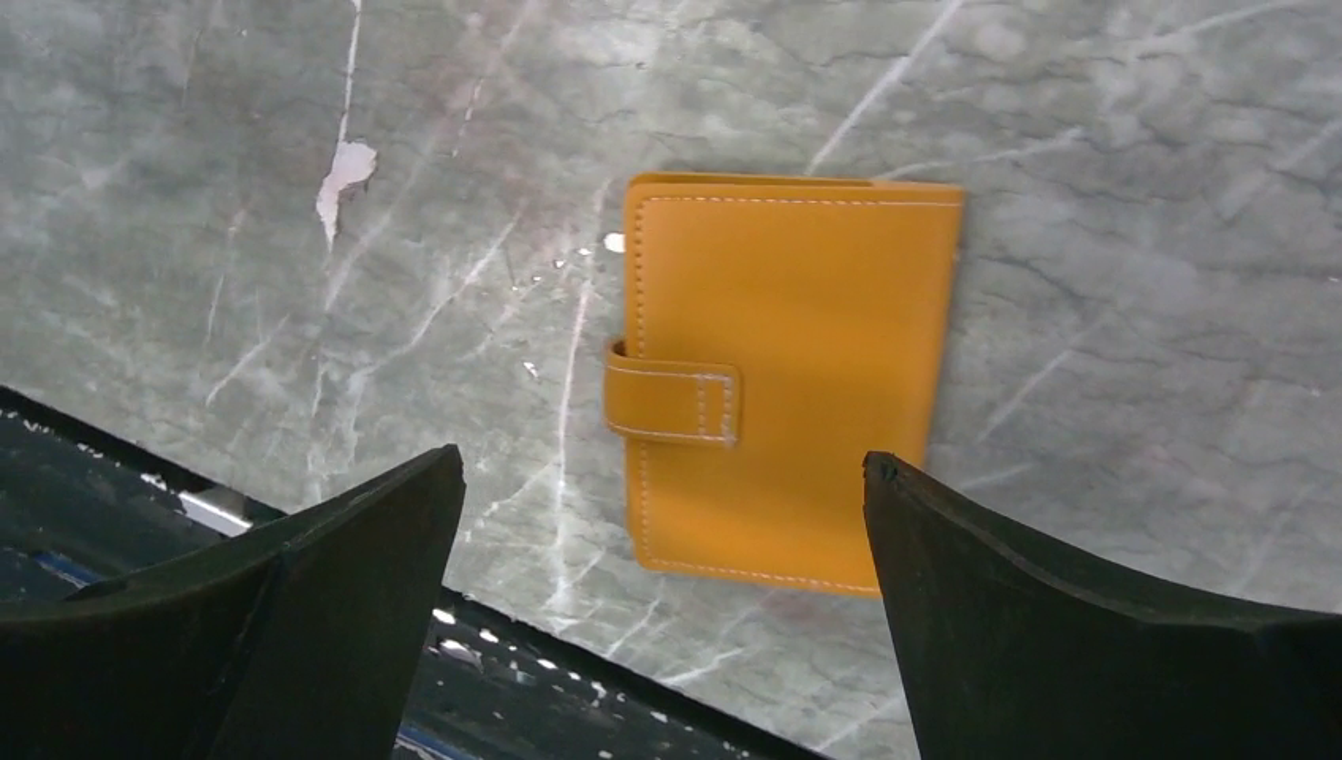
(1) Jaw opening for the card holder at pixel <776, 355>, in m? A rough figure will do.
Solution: 0.08 m
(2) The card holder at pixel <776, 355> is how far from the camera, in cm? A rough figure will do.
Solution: 16 cm
